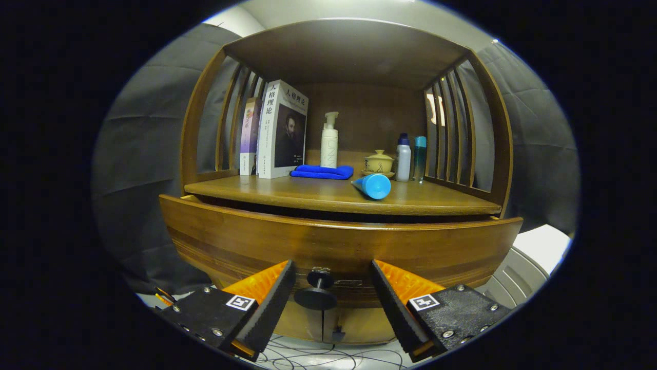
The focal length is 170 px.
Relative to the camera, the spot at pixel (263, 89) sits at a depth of forty centimetres.
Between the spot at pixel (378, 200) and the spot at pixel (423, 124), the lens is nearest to the spot at pixel (378, 200).
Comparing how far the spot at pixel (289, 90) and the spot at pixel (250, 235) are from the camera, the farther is the spot at pixel (289, 90).
